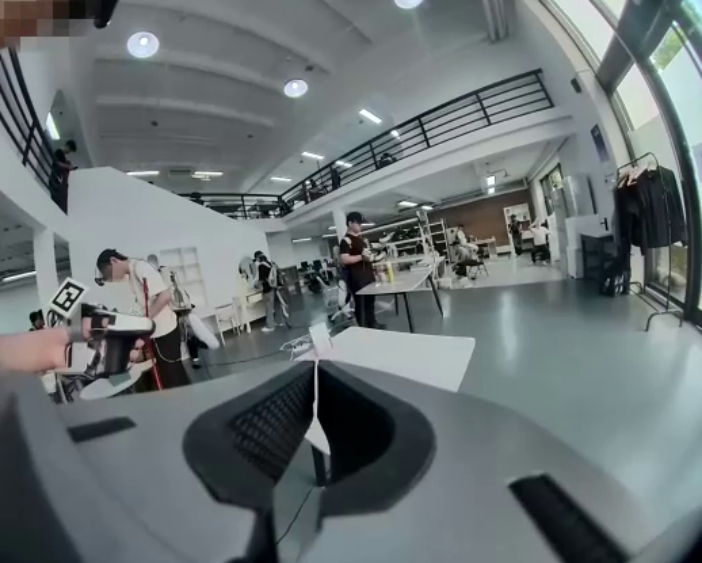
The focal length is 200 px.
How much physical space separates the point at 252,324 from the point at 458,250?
5.645m

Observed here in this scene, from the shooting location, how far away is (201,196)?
4.667 metres

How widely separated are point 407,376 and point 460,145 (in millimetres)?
4091

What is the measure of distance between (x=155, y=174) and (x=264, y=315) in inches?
278.57

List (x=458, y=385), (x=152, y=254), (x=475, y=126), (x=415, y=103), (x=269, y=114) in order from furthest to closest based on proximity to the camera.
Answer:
(x=269, y=114)
(x=415, y=103)
(x=475, y=126)
(x=152, y=254)
(x=458, y=385)

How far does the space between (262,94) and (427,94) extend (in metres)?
4.457

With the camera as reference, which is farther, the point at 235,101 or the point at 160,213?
the point at 235,101

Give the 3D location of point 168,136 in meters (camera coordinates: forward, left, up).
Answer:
(3.898, 5.524, 4.463)

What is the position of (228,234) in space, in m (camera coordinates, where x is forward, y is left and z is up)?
(3.881, 2.656, 1.015)

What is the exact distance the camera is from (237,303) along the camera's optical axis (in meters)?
3.836

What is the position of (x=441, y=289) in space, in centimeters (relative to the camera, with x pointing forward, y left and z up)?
(462.4, -207.6, -20.3)

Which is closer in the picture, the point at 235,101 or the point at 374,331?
the point at 374,331

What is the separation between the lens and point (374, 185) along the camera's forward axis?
4454 mm

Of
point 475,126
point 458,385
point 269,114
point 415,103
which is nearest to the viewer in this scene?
point 458,385

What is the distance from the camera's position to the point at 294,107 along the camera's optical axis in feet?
15.995

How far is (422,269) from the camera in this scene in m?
2.784

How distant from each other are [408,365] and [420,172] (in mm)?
4095

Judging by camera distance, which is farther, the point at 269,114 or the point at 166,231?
the point at 269,114

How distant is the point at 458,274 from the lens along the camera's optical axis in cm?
539.6

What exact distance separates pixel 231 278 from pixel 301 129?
5592 mm

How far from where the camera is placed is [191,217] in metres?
3.171

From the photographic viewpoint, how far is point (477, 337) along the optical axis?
2.353 meters

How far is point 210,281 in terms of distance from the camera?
3428mm
